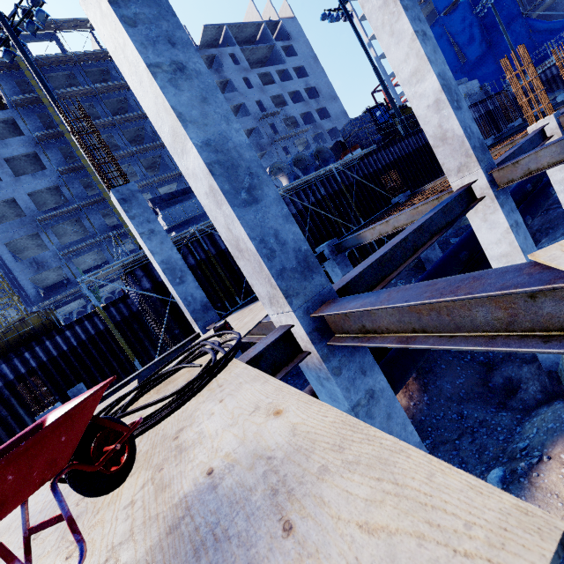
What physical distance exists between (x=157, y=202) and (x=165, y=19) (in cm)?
1396

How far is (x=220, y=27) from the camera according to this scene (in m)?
44.5

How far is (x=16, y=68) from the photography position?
1186 inches

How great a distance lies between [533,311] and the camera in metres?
1.52

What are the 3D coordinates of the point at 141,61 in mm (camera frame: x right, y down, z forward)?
(-1340, -2104, 2688)

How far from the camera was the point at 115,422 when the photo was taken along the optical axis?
5.49 ft

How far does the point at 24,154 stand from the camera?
2972 cm

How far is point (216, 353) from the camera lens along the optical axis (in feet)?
9.81

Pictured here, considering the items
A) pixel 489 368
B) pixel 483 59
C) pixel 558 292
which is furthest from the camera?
pixel 483 59

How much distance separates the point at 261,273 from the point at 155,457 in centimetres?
186

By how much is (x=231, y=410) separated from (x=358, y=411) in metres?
1.92

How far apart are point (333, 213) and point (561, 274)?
15.2 m

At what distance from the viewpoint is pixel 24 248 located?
3181cm

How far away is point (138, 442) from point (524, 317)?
2618 mm

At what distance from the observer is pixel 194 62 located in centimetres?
290

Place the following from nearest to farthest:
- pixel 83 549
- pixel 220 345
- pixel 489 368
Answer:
pixel 83 549, pixel 220 345, pixel 489 368

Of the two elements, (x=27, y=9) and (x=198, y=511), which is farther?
(x=27, y=9)

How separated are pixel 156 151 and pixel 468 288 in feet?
137

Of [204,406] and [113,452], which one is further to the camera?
[204,406]

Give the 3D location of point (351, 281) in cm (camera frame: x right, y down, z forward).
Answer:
(91, -1, 373)

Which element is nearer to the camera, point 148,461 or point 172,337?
point 148,461

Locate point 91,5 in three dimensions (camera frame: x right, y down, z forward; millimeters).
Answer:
(-1950, -2824, 2883)

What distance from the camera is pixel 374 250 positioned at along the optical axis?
56.3 ft
